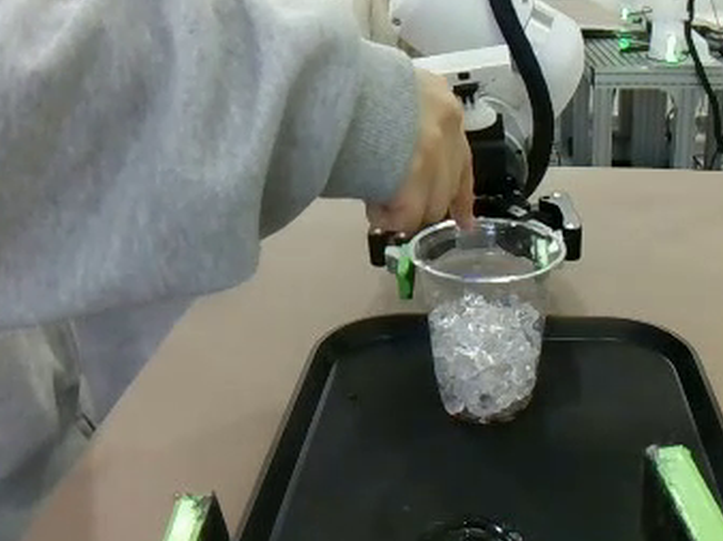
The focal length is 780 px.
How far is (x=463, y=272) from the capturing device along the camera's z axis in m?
0.459

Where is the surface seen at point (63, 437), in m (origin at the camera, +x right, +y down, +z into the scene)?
(-0.235, 0.130, 0.569)

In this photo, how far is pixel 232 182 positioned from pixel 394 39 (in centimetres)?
226.8

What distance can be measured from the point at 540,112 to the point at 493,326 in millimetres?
234

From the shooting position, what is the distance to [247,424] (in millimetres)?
493

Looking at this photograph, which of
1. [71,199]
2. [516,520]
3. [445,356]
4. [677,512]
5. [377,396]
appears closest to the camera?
[677,512]

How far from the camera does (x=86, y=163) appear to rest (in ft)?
0.931

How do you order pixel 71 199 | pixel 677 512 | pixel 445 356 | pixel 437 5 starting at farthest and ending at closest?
pixel 437 5 → pixel 445 356 → pixel 71 199 → pixel 677 512

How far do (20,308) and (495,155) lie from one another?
383 millimetres

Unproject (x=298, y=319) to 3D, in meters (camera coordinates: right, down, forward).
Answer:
(-0.050, 0.039, 0.614)

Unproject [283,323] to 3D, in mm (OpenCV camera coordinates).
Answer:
(-62, 42, 611)

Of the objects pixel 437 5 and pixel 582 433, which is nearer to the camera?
pixel 582 433

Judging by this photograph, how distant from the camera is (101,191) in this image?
0.951 ft

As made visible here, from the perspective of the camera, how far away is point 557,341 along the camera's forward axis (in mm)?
548

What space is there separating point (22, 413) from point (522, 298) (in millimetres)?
346

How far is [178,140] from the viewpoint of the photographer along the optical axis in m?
0.290

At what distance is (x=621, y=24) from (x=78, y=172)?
2675mm

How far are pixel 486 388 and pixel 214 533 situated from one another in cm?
32.7

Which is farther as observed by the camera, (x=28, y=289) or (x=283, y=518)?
(x=283, y=518)

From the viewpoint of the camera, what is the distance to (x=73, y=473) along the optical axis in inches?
17.85

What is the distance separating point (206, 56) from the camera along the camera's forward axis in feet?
0.954

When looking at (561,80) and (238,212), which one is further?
(561,80)

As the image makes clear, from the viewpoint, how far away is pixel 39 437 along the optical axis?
51.9 cm
